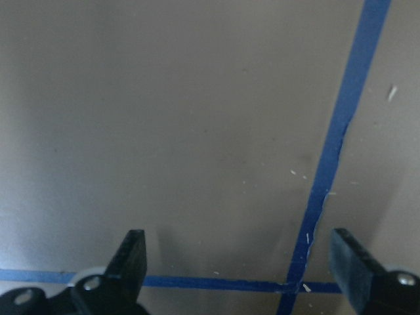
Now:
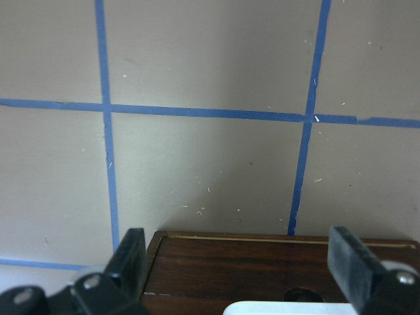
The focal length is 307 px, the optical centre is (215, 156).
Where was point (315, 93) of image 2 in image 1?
[307, 249]
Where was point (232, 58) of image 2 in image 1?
[136, 194]
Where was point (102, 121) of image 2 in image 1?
out of view
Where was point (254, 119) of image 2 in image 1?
[191, 283]
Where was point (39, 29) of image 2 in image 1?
out of view
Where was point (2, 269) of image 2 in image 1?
out of view
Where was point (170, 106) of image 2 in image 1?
[26, 265]
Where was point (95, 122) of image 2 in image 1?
out of view
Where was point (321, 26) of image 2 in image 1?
[331, 140]
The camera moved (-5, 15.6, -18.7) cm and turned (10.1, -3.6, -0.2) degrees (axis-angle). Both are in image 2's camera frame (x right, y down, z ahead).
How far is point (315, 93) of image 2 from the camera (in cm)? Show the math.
Same point in image 1: (307, 249)
Lens distortion: small
Without the rotation = (307, 249) rotated by (-10.1, 3.6, 0.2) degrees = (336, 315)
Parallax in y = 315 − 93 = 222 px
Pixels from centre = 315 − 156 = 159 px
Depth = (focal length × move down − pixels from centre × move ahead) ÷ parallax = (307 × 15.6 − 159 × (-18.7)) ÷ 222 = (4789.2 − (-2973.3)) ÷ 222 = 7762.5 ÷ 222 = 35.0 cm
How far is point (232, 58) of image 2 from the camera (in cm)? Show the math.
Same point in image 1: (136, 194)
Lens distortion: small
Without the rotation = (136, 194) rotated by (-10.1, 3.6, 0.2) degrees = (153, 250)
Parallax in y = 250 − 58 = 192 px
Pixels from centre = 250 − 156 = 94 px
Depth = (focal length × move down − pixels from centre × move ahead) ÷ parallax = (307 × 15.6 − 94 × (-18.7)) ÷ 192 = (4789.2 − (-1757.8)) ÷ 192 = 6547 ÷ 192 = 34.1 cm
